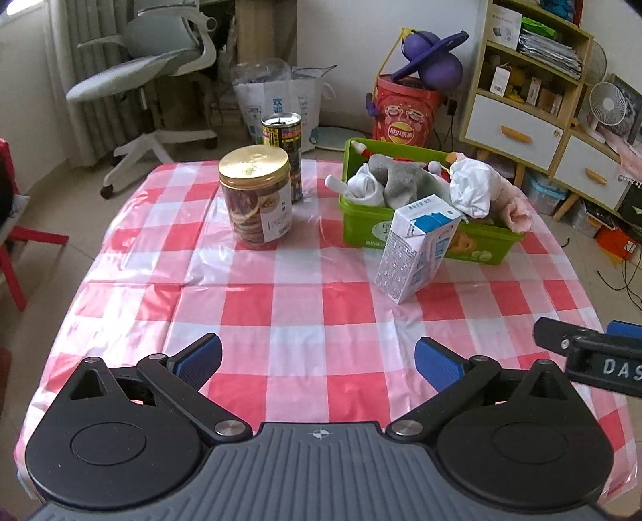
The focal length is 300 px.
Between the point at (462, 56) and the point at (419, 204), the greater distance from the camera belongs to the point at (462, 56).
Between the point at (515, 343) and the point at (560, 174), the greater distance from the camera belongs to the point at (560, 174).
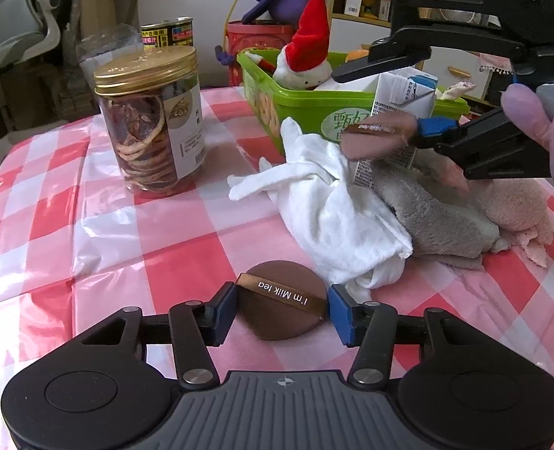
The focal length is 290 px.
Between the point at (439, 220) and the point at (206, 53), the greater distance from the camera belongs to the point at (206, 53).
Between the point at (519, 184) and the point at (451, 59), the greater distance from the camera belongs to the point at (451, 59).
